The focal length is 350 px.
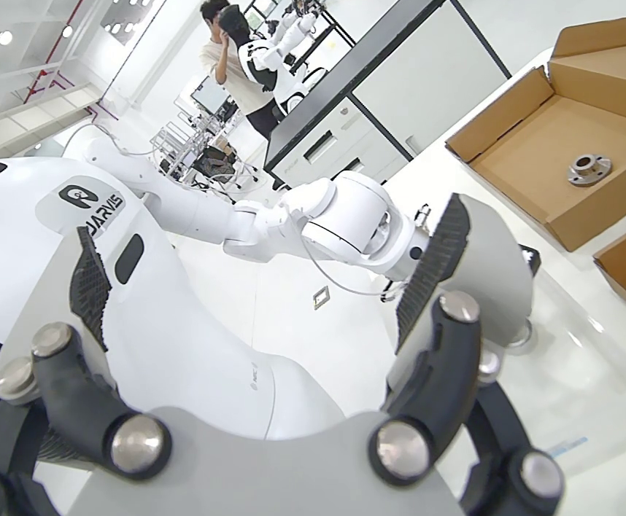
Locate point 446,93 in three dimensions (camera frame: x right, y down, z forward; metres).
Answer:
(0.402, -0.495, 1.047)

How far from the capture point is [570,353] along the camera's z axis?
42.8cm

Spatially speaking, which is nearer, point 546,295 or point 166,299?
point 166,299

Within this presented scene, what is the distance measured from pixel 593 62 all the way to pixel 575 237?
36.1cm

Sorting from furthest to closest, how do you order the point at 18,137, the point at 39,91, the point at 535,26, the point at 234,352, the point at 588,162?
the point at 39,91, the point at 18,137, the point at 535,26, the point at 588,162, the point at 234,352

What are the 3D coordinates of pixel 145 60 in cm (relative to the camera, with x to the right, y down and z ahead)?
(-261.1, -301.1, 478.4)

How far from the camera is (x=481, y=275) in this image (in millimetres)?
85

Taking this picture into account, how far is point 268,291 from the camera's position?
103.46 inches

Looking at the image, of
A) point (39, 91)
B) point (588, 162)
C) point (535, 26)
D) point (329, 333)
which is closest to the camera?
point (588, 162)

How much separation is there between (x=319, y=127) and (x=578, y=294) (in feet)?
2.633

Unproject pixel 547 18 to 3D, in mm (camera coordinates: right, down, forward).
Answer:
(1462, -1464, 2052)

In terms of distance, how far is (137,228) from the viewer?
1.194 ft

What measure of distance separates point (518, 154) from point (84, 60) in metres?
6.453

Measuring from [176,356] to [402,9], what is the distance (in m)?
1.171

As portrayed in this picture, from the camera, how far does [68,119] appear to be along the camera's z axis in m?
4.821

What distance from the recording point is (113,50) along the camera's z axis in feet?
15.610

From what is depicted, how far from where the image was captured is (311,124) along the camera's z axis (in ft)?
3.417

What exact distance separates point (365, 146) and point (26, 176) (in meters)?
0.964

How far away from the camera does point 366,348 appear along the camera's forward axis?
5.393 feet

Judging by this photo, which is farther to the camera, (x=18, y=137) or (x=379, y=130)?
(x=18, y=137)

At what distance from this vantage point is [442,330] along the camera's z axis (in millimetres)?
76

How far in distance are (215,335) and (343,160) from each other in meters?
0.831

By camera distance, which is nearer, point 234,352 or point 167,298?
point 167,298
